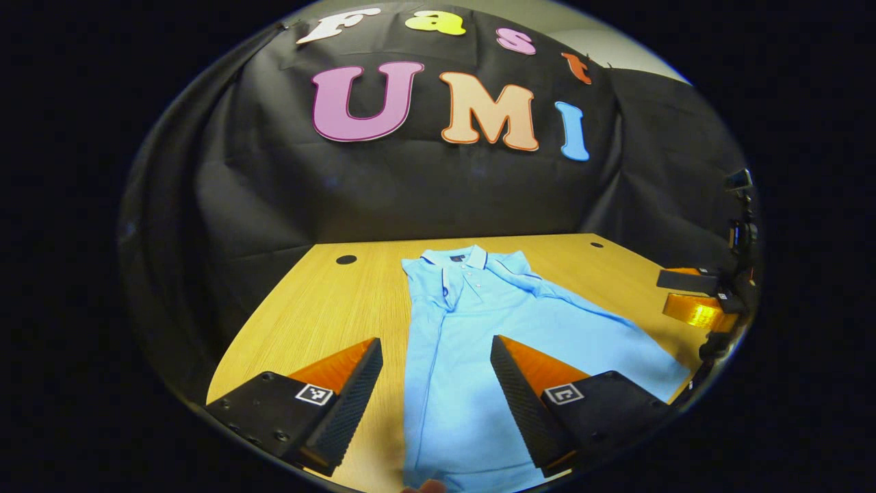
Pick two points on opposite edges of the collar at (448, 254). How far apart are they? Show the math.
True span ≈ 15.9 cm
Edges: (424, 253), (486, 257)
Apparent span = √((486 - 424)² + (257 - 253)²) = 62 px
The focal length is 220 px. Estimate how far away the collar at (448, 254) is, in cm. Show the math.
Distance = focal length · true span / apparent span = 220 · 15.9 / 62 = 56.4 cm
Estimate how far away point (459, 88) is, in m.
0.473
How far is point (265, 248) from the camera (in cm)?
50.9
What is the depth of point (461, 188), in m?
0.607
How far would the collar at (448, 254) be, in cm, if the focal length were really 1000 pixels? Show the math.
Distance = focal length · true span / apparent span = 1000 · 15.9 / 62 = 256.5 cm
